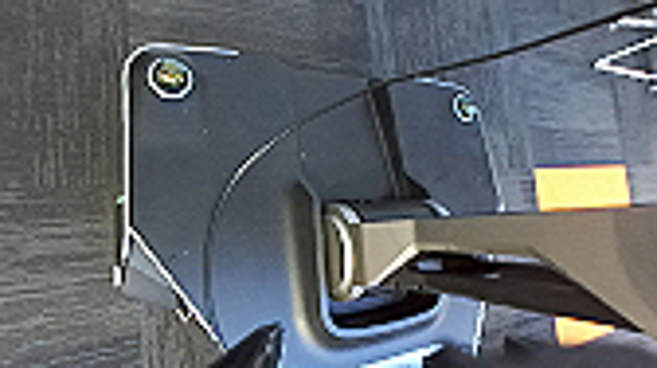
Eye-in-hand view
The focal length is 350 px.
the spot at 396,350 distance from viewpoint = 51.2cm.
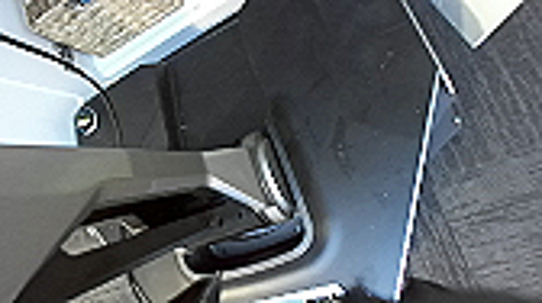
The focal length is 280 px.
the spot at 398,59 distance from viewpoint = 38.0cm.
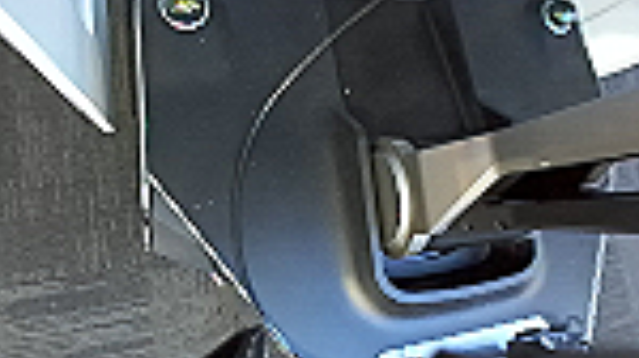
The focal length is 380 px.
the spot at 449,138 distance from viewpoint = 51.8cm.
